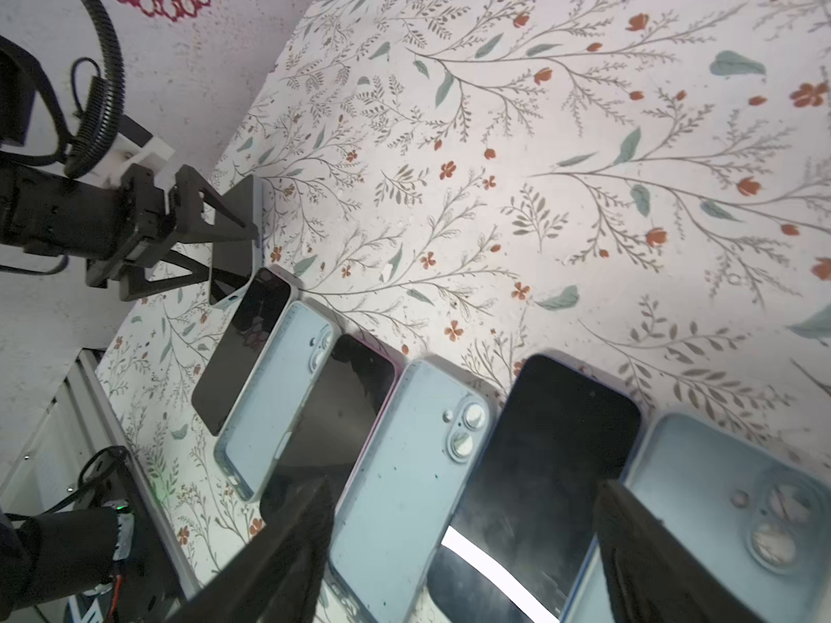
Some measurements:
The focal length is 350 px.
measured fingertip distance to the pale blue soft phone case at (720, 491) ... 5.7in
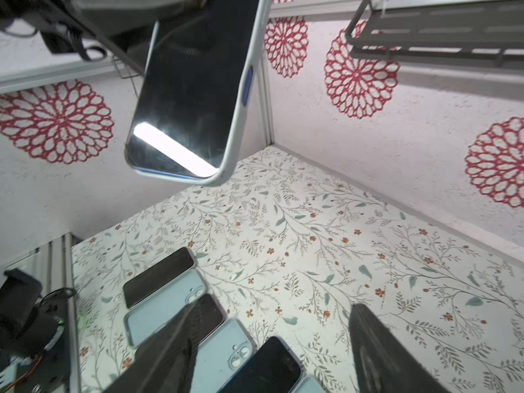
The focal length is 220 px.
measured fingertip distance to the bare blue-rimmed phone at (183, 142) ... 3.7in
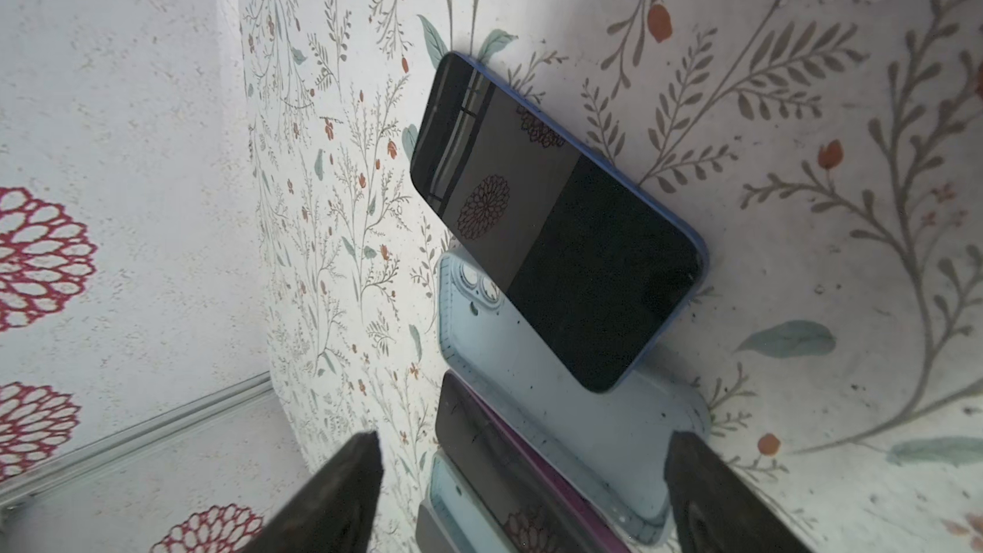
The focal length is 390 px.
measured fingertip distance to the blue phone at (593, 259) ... 2.9in
